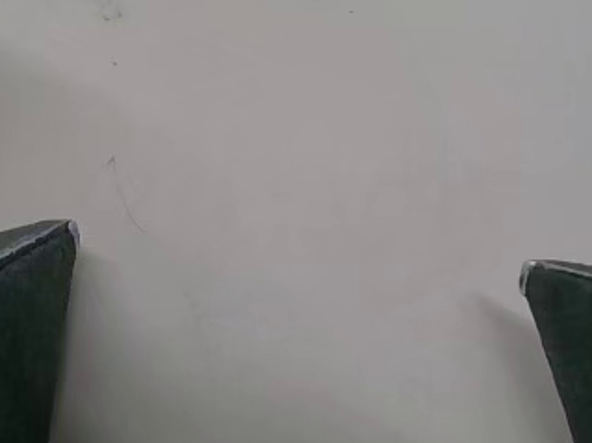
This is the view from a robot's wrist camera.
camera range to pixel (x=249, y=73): 14.0 cm
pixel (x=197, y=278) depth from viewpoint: 10.9 cm
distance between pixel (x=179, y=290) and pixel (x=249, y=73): 5.2 cm
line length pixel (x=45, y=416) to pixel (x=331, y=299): 4.7 cm
